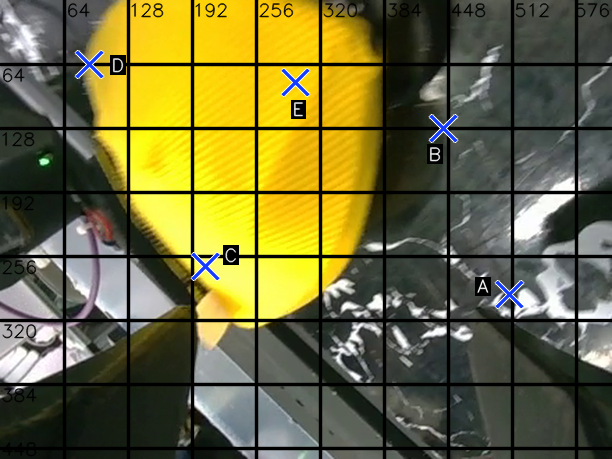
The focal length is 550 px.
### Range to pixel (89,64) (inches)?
8 in

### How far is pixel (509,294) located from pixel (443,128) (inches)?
2 in

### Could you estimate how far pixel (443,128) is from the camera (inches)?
6 in

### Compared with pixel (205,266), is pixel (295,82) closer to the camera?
Yes

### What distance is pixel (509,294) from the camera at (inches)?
6 in

